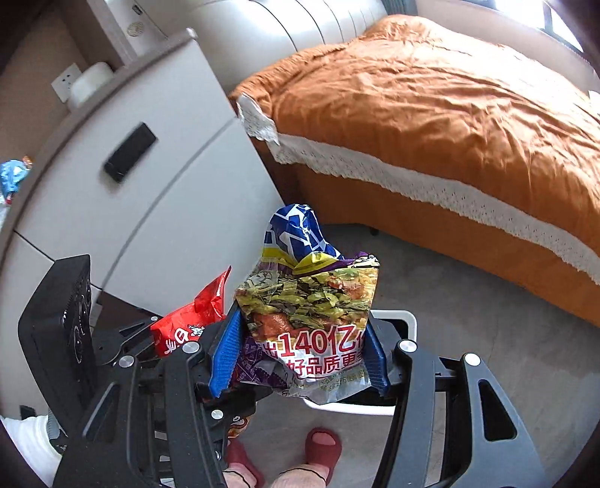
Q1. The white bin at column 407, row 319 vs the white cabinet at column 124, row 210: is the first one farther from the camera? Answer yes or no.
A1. yes

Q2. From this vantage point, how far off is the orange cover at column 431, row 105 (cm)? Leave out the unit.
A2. 37.1

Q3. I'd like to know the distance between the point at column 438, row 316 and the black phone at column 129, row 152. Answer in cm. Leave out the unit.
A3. 85.7

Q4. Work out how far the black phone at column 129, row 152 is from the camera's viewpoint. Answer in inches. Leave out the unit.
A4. 8.0

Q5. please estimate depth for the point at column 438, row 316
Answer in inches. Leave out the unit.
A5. 24.9

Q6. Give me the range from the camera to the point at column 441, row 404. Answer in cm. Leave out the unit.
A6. 47.7

